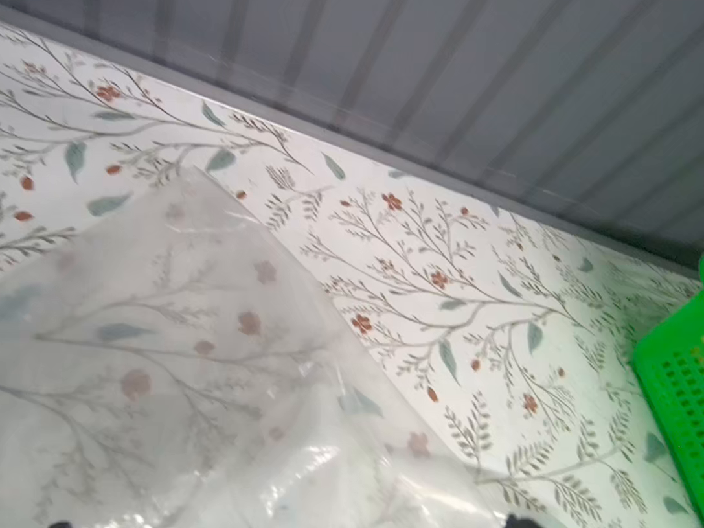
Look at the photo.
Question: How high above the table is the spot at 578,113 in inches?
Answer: The spot at 578,113 is 3.2 in above the table.

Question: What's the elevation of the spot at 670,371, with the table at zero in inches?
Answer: The spot at 670,371 is 1.2 in above the table.

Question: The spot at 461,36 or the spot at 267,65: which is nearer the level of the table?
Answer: Of the spot at 461,36 and the spot at 267,65, the spot at 267,65 is lower.

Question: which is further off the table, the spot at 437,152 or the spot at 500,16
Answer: The one that's higher is the spot at 500,16.

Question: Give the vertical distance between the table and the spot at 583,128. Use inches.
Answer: The spot at 583,128 is 2.9 in above the table.

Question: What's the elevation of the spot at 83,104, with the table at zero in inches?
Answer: The spot at 83,104 is 0.0 in above the table.

